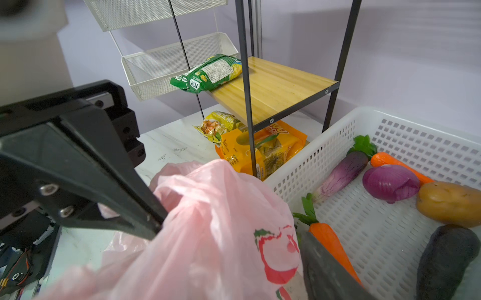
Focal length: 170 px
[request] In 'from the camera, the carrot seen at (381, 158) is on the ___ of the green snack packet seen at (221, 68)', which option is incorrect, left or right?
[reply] Left
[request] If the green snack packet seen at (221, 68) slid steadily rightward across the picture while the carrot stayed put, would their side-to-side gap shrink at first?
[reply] Yes
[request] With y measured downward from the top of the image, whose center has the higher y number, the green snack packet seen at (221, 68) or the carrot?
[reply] The carrot
